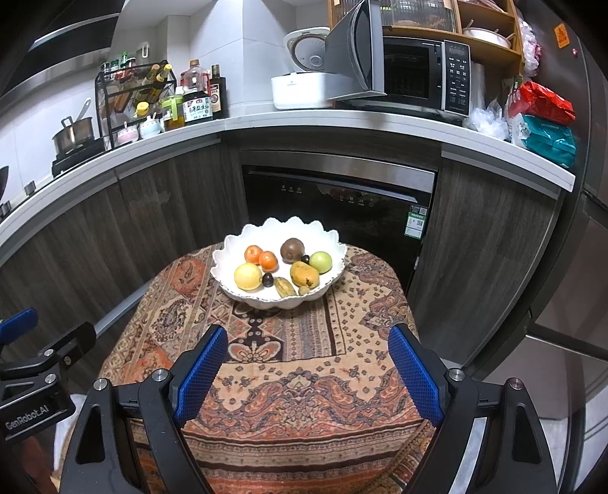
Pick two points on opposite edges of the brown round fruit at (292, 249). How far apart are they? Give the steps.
Real span ≈ 5.6 cm
Endpoints: (281, 255), (303, 245)
Span in the image = √((303 - 281)² + (255 - 245)²) = 24 px
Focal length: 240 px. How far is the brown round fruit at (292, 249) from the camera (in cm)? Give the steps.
Distance from the camera = focal length · real span / span in the image = 240 · 5.6 / 24 = 56.0 cm
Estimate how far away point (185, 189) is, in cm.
61.5
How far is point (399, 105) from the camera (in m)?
0.57
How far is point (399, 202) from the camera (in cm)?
52.5
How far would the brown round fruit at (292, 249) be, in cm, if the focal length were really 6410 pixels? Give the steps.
Distance from the camera = focal length · real span / span in the image = 6410 · 5.6 / 24 = 1495.7 cm
